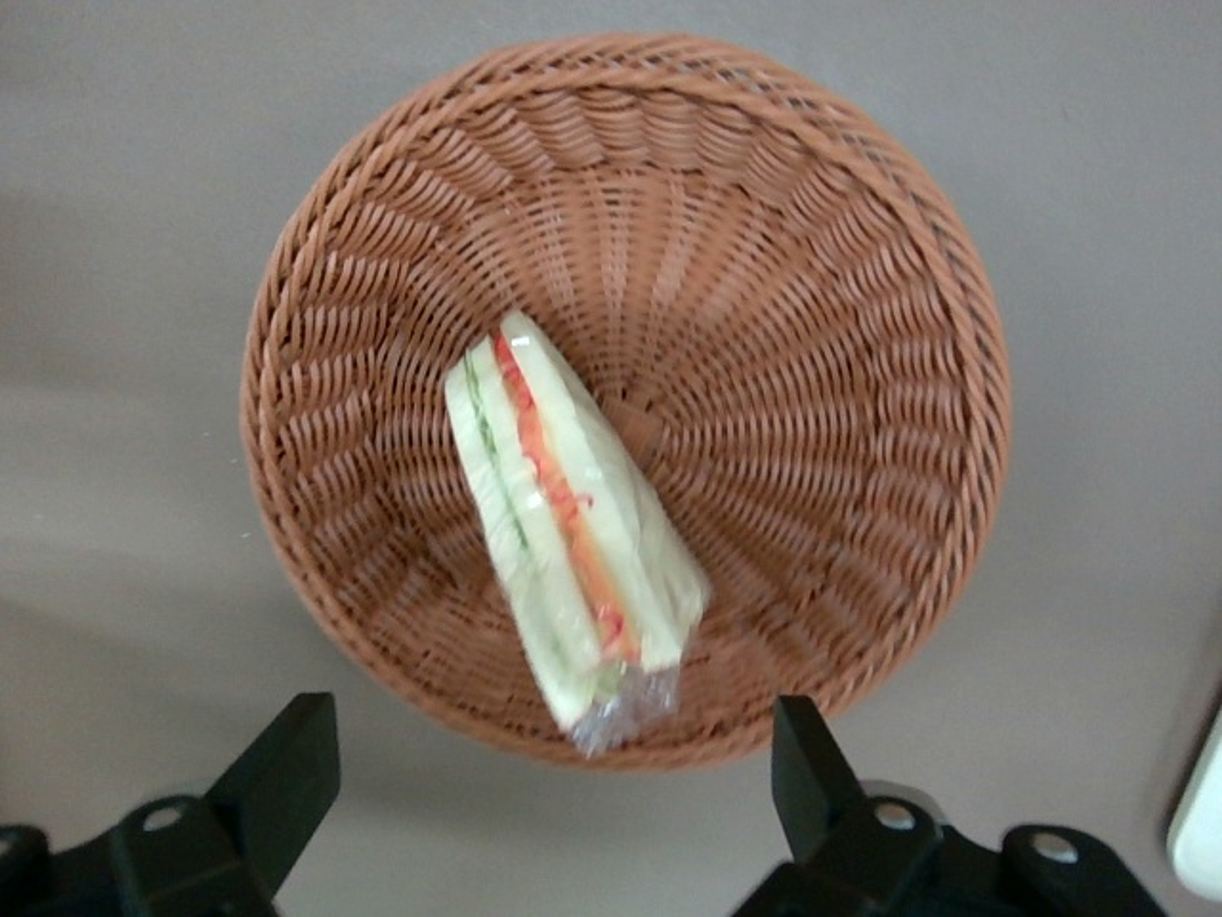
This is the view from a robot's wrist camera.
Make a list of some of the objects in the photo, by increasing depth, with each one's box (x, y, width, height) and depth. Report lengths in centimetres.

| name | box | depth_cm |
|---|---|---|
| wrapped sandwich | [445, 313, 265, 442] | 24.0 |
| brown wicker basket | [241, 36, 767, 732] | 30.4 |

